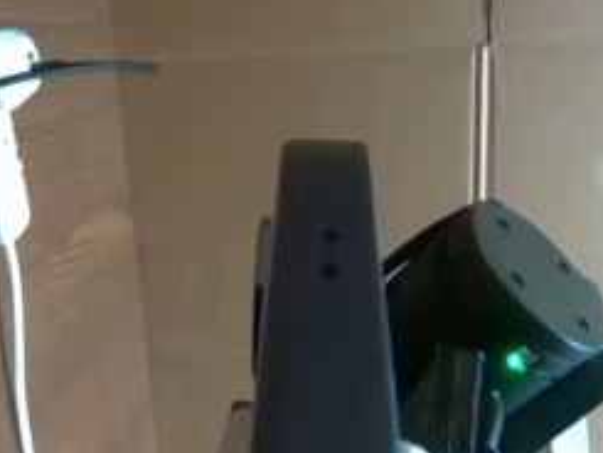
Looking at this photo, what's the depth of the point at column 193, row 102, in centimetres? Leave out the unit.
97.8
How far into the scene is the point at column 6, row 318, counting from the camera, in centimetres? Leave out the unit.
62.2
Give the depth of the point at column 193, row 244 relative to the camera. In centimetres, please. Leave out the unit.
102.2
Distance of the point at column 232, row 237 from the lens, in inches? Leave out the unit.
40.2
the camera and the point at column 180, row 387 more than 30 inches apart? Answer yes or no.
Yes
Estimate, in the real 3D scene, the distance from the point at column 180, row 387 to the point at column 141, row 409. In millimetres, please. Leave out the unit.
92
